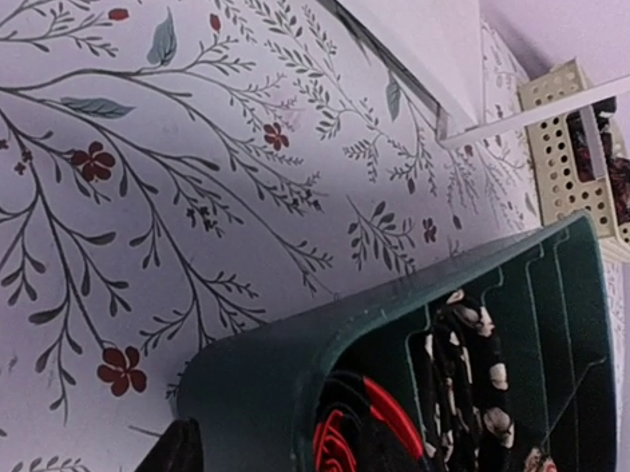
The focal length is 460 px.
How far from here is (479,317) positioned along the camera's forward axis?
181mm

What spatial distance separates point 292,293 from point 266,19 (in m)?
0.143

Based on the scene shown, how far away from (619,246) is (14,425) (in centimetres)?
52.6

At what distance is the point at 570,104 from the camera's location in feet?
0.802

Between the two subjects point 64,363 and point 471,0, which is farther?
point 471,0

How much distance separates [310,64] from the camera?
9.45 inches

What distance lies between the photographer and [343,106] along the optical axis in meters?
0.252

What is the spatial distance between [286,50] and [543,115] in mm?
166

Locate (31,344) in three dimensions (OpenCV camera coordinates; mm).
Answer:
(-91, 37, 125)

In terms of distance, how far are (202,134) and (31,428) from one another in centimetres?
13.3

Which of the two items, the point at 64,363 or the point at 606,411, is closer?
the point at 64,363

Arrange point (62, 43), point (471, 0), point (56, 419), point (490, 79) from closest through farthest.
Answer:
point (56, 419) → point (62, 43) → point (471, 0) → point (490, 79)

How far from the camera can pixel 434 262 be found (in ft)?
0.938

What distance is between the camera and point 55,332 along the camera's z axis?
13.1 centimetres

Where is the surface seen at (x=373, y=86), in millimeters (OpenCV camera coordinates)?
(38, -94, 277)

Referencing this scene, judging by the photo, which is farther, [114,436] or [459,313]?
[459,313]

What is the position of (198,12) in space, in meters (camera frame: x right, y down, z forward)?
(-0.054, -0.106, 0.193)

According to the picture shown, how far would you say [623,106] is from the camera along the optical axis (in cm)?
57.2

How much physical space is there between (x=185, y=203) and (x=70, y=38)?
0.270ft

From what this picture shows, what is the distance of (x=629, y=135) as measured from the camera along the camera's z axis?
2.039ft

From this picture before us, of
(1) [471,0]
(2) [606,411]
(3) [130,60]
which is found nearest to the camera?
(3) [130,60]

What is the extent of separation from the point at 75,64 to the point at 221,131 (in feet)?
0.227

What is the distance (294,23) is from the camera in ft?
0.782
